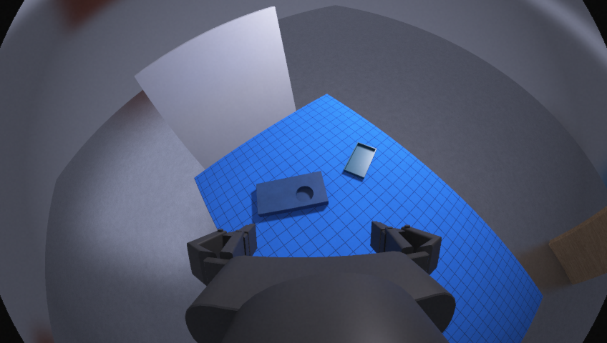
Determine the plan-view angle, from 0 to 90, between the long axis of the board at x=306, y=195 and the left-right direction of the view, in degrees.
9
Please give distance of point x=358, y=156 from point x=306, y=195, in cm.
17.5
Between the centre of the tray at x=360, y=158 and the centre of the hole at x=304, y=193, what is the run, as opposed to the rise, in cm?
17.3
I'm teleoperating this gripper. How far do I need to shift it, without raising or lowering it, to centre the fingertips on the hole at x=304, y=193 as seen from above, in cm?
16.8
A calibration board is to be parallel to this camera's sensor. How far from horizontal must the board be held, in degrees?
33
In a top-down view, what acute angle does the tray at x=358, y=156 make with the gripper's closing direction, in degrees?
60
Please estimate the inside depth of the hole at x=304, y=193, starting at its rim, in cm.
1.2
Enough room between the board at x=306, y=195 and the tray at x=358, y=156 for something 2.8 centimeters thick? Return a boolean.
true
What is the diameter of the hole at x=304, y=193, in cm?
4.1
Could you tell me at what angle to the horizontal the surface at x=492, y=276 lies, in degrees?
0
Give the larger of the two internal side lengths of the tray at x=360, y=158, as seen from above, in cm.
9.4
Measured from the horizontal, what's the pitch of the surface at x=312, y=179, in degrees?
0
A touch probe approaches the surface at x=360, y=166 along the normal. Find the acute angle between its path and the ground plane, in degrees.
90
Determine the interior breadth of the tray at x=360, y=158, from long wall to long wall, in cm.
5.1
